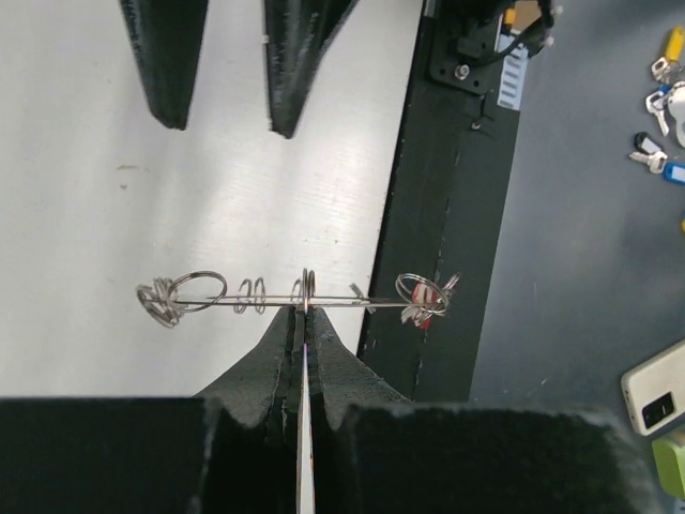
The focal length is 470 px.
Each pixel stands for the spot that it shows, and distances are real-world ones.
**Question:** Estimate the distance that separates pixel (399, 103) and pixel (223, 251).
**Answer:** I get 8.7 inches.

**Question:** Estimate the distance that separates pixel (530, 212) and pixel (546, 166).
**Answer:** I get 2.2 inches.

**Question:** Estimate the distance that separates pixel (338, 117) and pixel (208, 202).
**Answer:** I get 5.7 inches.

**Question:** distance camera pixel (223, 251)
**Answer:** Maybe 15.8 inches.

